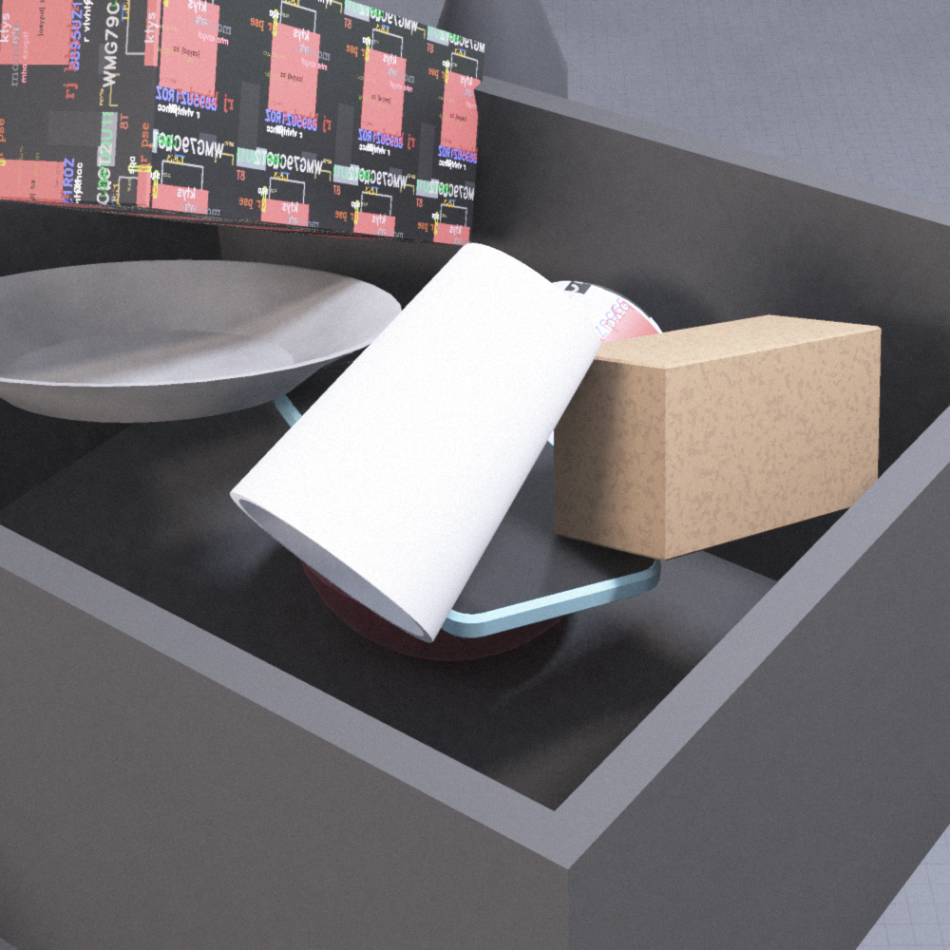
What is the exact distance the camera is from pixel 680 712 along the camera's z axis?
42.1 cm

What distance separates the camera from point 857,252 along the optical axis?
2.041 ft

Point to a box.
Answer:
(717, 434)

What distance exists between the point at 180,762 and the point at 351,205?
0.23 metres

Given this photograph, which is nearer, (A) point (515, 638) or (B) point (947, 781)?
(B) point (947, 781)

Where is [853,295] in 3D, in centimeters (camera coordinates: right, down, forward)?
(12.6, -6.0, 63.2)

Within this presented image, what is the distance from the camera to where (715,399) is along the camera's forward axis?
535mm

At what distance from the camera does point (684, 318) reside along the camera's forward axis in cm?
68.3

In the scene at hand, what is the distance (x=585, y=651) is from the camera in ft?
2.27

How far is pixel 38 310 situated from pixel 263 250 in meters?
0.16

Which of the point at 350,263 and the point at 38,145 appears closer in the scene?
the point at 38,145

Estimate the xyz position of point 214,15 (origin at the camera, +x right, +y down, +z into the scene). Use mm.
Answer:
(-76, -134, 552)

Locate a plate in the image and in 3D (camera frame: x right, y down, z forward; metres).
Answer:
(176, 335), at (-0.105, -0.049, 0.667)

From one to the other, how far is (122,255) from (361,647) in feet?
0.67

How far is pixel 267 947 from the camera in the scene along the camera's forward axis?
0.48 m

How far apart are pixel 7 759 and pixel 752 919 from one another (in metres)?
0.21

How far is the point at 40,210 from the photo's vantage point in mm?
736

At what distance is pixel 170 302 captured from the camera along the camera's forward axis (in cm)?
68.5

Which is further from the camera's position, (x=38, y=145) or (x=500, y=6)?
(x=500, y=6)
